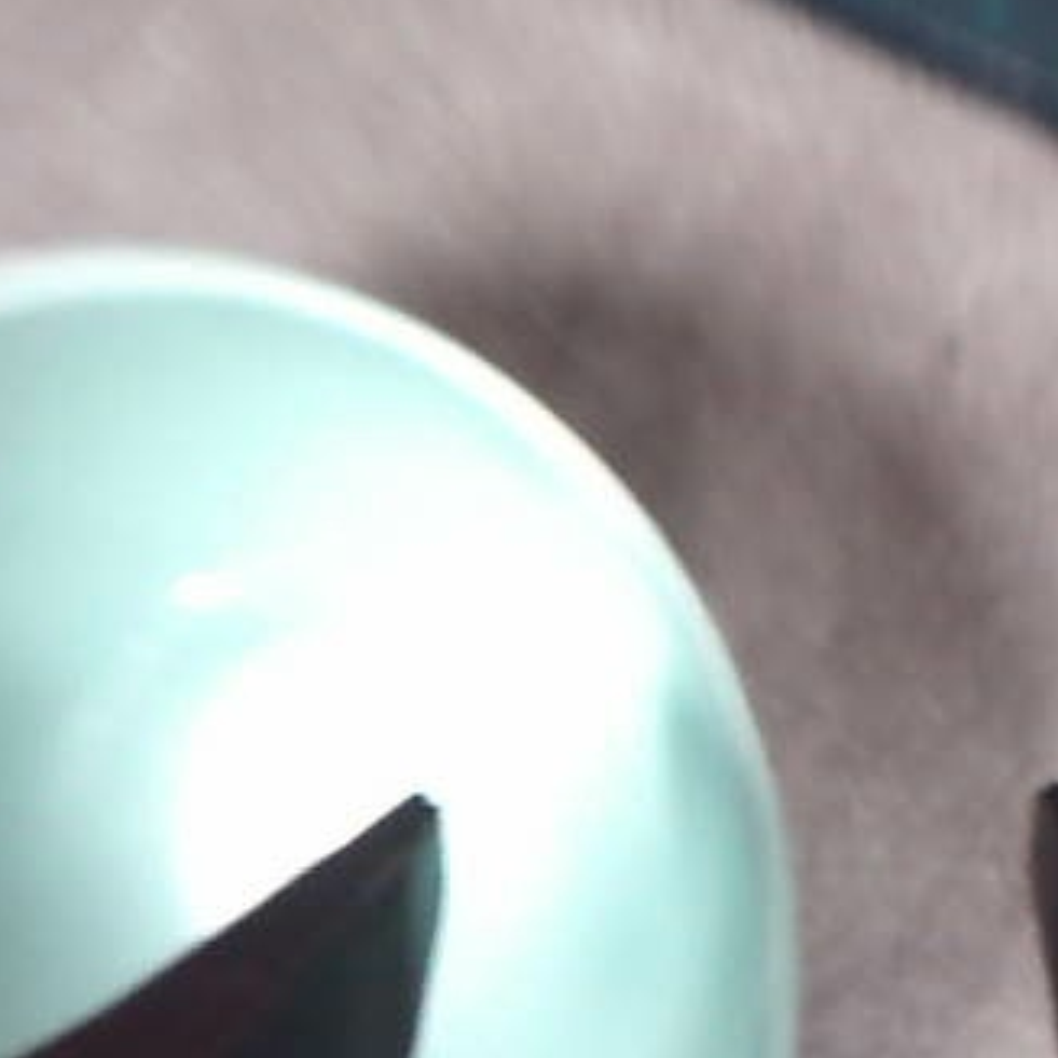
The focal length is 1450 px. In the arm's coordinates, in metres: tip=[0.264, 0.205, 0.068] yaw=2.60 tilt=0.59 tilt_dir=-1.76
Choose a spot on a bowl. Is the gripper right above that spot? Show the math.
Bowl: pixel (98, 752)
Where the gripper would land: (830, 817)
Gap right in the image ≈ -0.085 m
Gap up in the image ≈ 0.006 m
Image right, in the arm's axes = (cos(yaw), sin(yaw)) = (cos(2.60), sin(2.60)) = (-0.857, 0.516)
Image up, in the arm's axes = (-sin(yaw), cos(yaw)) = (-0.516, -0.857)
Move = gap right × image right + gap up × image up = -0.085 × (-0.857, 0.516) + 0.006 × (-0.516, -0.857) = (0.070, -0.049) m
New position = tip + move = (0.264, 0.205) + (0.070, -0.049) = (0.334, 0.156) m
Distance to move = √(0.070² + (-0.049)²) = 0.085 m
Lined up (within 0.02 m)? 0.085 ≥ 0.02, so no
